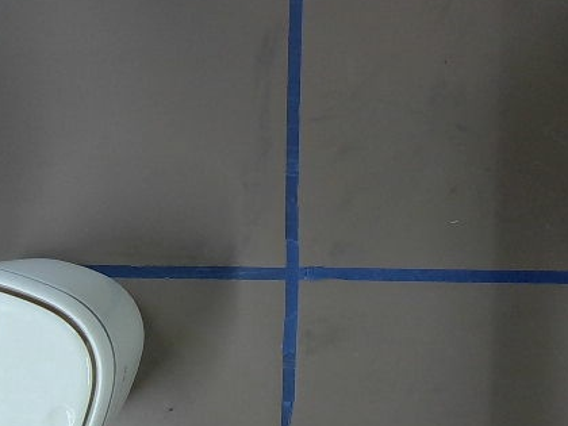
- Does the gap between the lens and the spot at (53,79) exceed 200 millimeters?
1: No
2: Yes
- 2: Yes
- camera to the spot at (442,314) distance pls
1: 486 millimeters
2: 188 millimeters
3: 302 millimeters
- 1: 486 millimeters
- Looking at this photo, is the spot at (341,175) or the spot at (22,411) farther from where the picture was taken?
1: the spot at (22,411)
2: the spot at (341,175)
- 2: the spot at (341,175)
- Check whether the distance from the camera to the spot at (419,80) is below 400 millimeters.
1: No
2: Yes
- 1: No
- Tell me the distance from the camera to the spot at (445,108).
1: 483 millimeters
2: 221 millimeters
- 1: 483 millimeters
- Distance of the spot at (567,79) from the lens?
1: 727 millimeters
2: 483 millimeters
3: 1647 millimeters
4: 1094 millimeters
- 2: 483 millimeters
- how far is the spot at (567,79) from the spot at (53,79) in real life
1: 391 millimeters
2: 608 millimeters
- 1: 391 millimeters
